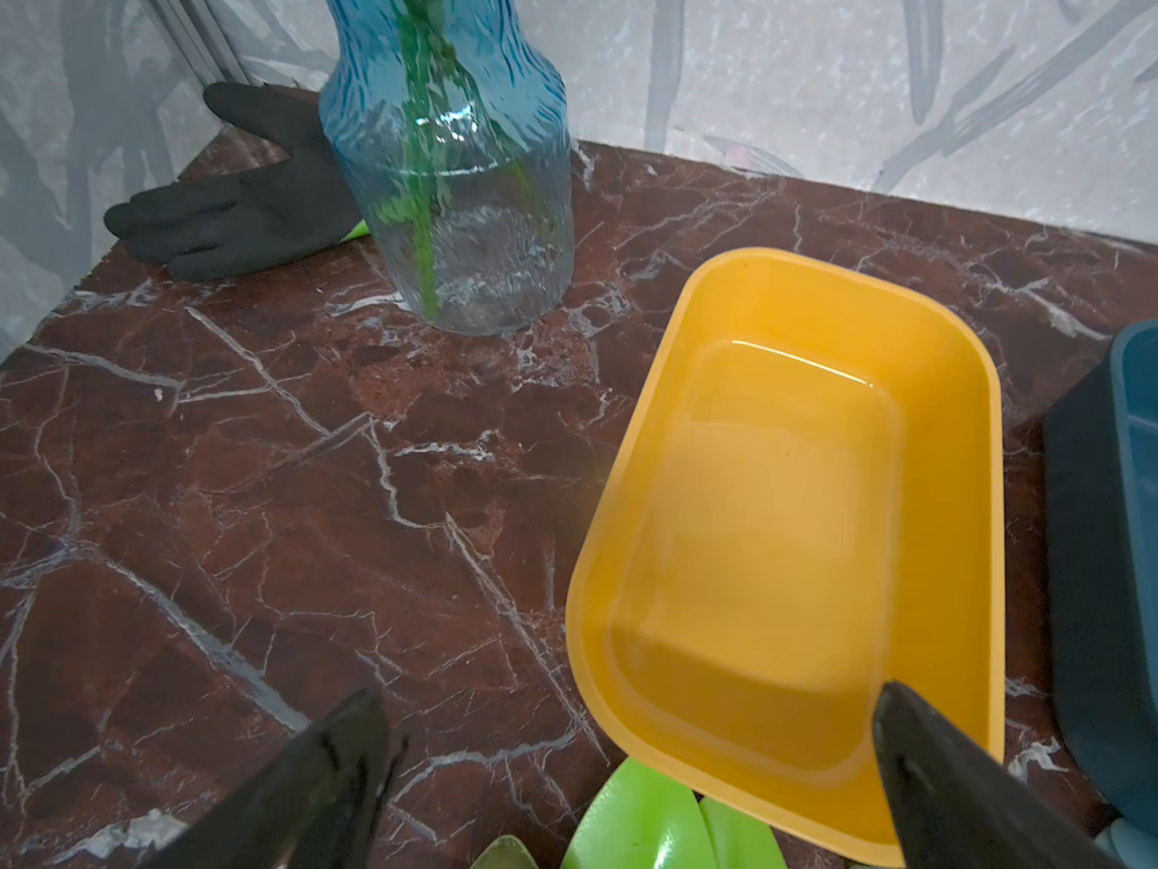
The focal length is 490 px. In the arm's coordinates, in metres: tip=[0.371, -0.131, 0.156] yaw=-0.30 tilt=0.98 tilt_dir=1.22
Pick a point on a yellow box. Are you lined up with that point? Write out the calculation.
Yellow box: pixel (991, 529)
Spot straight below the gripper: (609, 717)
Gap right in the image ≈ 0.163 m
Gap up in the image ≈ 0.065 m
Image right, in the arm's axes = (cos(yaw), sin(yaw)) = (cos(-0.30), sin(-0.30)) = (0.955, -0.296)
Image up, in the arm's axes = (-sin(yaw), cos(yaw)) = (0.296, 0.955)
Move = gap right × image right + gap up × image up = 0.163 × (0.955, -0.296) + 0.065 × (0.296, 0.955) = (0.175, 0.014) m
Target = tip + move = (0.371, -0.131) + (0.175, 0.014) = (0.546, -0.117) m
Length of the move = √(0.175² + 0.014²) = 0.176 m
Lined up (within 0.02 m)? 0.176 ≥ 0.02, so no
